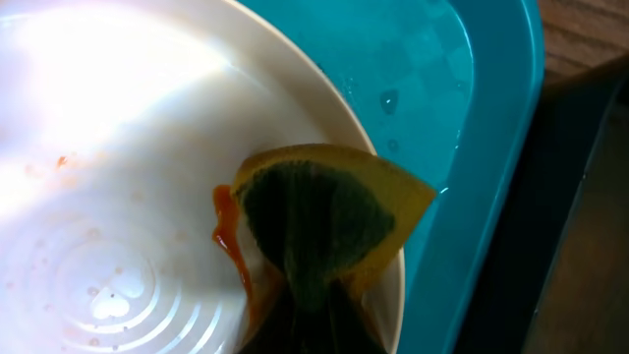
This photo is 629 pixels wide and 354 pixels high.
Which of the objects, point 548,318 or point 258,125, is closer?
point 258,125

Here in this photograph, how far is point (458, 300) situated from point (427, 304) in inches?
0.47

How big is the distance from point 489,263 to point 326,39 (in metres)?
0.09

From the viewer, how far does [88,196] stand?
10.0 cm

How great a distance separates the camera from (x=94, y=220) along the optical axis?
0.10 metres

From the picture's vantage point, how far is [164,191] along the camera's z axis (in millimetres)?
104

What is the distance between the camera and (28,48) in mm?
92

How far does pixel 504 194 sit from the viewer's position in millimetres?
104

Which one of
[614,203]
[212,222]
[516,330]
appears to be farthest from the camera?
[614,203]

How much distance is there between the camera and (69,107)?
0.315ft

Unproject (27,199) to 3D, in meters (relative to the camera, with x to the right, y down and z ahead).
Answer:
(-0.088, 0.007, 0.097)

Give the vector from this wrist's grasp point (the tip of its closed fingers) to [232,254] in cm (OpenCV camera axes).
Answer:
(-2.7, -0.8, 1.3)

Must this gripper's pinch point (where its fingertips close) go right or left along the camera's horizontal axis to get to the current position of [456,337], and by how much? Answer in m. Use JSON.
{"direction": "right", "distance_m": 0.049}

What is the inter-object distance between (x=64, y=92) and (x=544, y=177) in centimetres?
14.5

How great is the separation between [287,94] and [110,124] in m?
0.06

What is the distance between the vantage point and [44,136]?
9.6 centimetres

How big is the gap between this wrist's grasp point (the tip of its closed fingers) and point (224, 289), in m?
0.03

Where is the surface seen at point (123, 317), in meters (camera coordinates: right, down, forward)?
(-0.063, 0.047, 0.106)

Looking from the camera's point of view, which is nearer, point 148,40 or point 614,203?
point 148,40

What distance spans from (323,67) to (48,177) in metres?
0.09

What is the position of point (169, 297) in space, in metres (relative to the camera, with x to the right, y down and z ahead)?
(-0.048, 0.041, 0.108)

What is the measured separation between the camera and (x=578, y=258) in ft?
0.42

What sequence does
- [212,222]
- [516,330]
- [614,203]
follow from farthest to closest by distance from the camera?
[614,203]
[212,222]
[516,330]

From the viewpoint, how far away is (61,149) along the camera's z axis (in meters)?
0.10

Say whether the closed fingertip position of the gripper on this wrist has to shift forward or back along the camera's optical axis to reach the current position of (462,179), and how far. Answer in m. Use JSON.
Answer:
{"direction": "forward", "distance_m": 0.020}

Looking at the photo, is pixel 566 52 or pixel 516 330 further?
pixel 566 52

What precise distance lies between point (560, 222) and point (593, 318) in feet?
0.29
